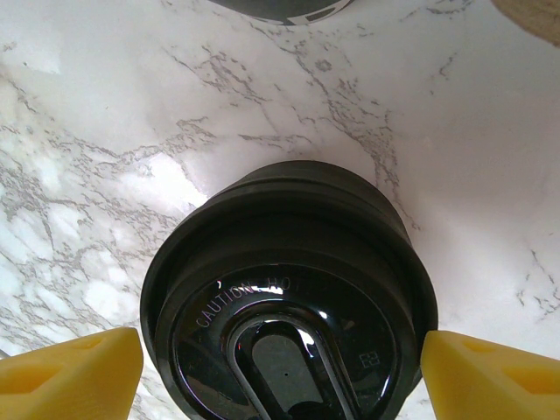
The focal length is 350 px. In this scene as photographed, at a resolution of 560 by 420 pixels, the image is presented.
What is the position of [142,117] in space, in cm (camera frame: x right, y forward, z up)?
(-5.8, 14.5, 4.0)

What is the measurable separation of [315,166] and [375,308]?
6.0 centimetres

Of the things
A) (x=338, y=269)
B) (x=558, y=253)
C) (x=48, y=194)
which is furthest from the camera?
(x=48, y=194)

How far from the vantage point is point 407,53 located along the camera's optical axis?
0.118 m

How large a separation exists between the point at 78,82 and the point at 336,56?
0.109m

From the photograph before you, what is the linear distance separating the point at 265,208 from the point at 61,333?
0.168m

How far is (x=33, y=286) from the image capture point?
18.7 cm

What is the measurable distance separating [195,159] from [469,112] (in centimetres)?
10.6

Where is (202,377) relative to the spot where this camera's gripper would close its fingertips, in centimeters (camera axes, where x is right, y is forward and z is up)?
(-2.2, 0.3, -1.0)

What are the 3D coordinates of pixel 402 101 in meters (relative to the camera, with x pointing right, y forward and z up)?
(0.044, 0.123, 0.040)

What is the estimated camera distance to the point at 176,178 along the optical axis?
15.0 centimetres

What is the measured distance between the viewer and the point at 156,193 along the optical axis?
155mm

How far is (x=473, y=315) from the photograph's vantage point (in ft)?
0.463

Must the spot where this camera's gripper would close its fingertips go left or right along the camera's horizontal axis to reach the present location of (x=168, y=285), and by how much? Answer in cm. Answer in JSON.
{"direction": "left", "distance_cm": 3.4}

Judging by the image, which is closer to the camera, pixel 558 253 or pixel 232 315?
pixel 232 315

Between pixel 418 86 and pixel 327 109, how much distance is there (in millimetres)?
33

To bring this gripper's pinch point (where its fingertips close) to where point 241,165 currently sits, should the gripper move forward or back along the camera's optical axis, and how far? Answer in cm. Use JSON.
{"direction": "forward", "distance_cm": 4.9}

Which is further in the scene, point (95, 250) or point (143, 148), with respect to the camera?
point (95, 250)

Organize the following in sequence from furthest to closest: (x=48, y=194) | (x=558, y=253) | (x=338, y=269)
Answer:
(x=48, y=194), (x=558, y=253), (x=338, y=269)

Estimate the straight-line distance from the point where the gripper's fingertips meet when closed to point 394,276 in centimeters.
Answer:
3.6

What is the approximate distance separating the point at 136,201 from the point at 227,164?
4.9 cm

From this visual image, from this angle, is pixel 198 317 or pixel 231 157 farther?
pixel 231 157

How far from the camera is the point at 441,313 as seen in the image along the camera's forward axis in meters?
0.144

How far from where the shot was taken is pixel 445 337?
84 millimetres

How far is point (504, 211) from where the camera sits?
0.417ft

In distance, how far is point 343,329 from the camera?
8.7cm

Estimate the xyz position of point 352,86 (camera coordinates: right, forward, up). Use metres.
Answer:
(0.026, 0.125, 0.046)
